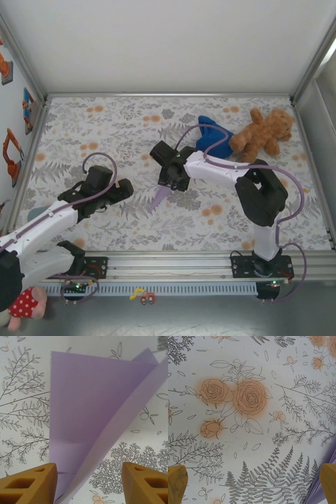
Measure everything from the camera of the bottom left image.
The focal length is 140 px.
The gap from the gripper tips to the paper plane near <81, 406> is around 2.1 inches.
